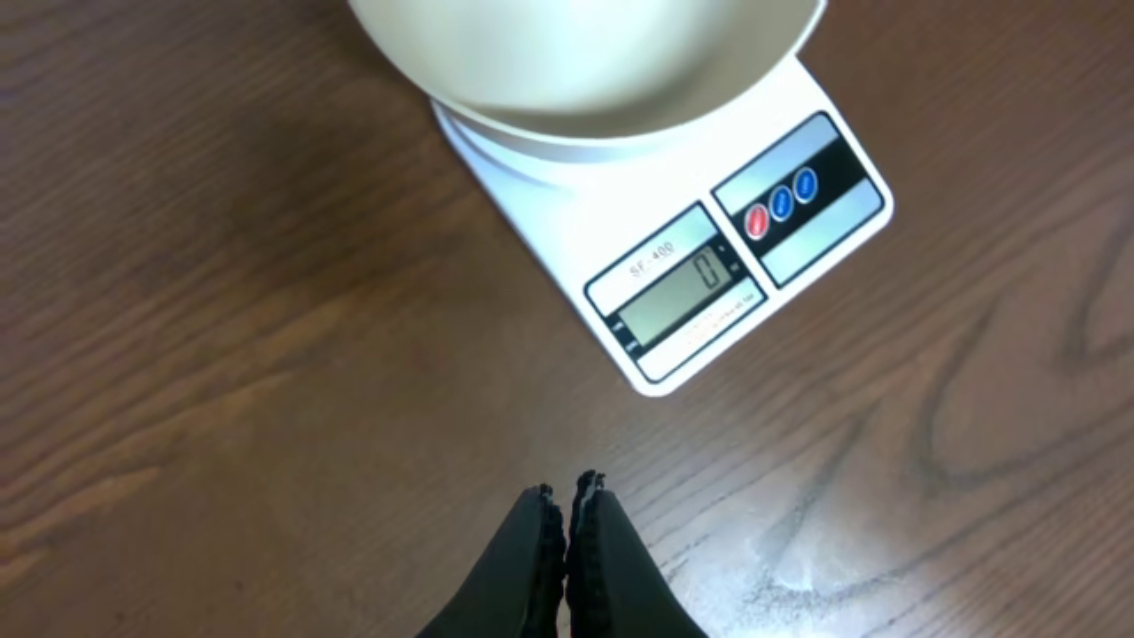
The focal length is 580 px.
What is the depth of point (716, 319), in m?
0.26
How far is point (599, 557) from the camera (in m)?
0.07
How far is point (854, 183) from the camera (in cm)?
26.7
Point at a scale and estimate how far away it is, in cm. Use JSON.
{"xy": [683, 233], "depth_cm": 25.8}
